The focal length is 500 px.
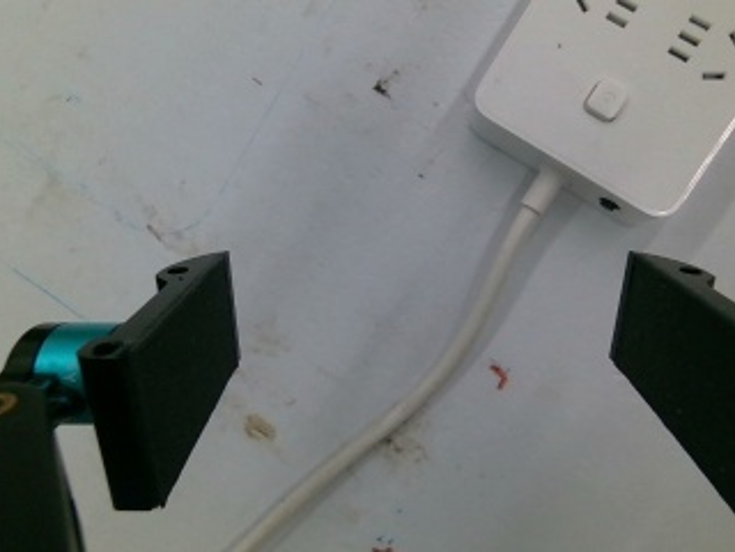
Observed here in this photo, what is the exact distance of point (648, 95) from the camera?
17.5 centimetres

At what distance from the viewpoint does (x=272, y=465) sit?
0.231 metres

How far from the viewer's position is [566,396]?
0.208 meters

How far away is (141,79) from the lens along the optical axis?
0.784ft

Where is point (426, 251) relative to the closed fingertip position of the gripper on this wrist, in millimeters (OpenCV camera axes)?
(13, -18, 104)

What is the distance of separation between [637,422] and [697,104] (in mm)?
126

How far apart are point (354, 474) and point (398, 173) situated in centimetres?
13.6

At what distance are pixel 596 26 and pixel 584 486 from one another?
182 mm

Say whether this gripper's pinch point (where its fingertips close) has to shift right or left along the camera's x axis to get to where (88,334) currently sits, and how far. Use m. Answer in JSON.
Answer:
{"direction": "left", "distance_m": 0.059}

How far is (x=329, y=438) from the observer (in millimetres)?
226

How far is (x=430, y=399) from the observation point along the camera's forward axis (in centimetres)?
21.8

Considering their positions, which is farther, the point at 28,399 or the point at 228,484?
the point at 228,484

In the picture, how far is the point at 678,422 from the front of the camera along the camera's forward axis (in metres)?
0.087

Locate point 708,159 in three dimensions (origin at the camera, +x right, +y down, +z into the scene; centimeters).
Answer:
(12.1, -4.1, 17.2)

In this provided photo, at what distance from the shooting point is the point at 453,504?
21.7cm

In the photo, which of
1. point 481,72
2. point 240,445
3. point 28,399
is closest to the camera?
point 28,399

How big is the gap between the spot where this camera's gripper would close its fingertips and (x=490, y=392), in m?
0.116

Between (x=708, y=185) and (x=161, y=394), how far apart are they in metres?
0.216

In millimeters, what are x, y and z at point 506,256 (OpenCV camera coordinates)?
(57, -8, 201)

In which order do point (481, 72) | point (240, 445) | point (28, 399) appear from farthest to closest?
1. point (240, 445)
2. point (481, 72)
3. point (28, 399)

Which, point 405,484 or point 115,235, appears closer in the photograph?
point 405,484

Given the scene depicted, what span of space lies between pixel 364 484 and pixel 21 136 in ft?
0.775

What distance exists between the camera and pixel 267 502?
0.231 m

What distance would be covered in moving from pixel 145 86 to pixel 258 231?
0.089m

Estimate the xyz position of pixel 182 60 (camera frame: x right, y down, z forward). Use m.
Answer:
(-0.086, -0.101, 0.235)

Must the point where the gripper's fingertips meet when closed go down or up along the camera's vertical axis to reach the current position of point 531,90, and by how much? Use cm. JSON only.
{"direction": "up", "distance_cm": 7.5}

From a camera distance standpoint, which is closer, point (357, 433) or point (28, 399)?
point (28, 399)
